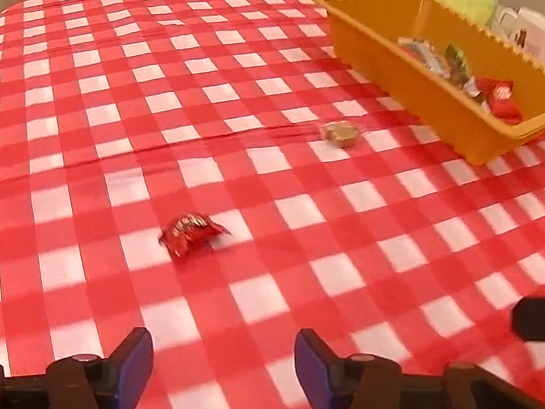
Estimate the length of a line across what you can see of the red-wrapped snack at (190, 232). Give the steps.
True span ≈ 3.4 cm
Edges: (165, 248), (212, 220)
Span in the image = sqrt((212 - 165)^2 + (248 - 220)^2) = 55 px
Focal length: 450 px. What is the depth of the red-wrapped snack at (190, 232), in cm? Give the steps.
Depth = focal length * true span / span in the image = 450 * 3.4 / 55 = 27.8 cm
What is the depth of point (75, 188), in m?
0.32
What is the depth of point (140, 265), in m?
0.28
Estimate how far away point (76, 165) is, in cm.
33.3
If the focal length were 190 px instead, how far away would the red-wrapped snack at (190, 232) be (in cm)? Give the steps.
Depth = focal length * true span / span in the image = 190 * 3.4 / 55 = 11.7 cm
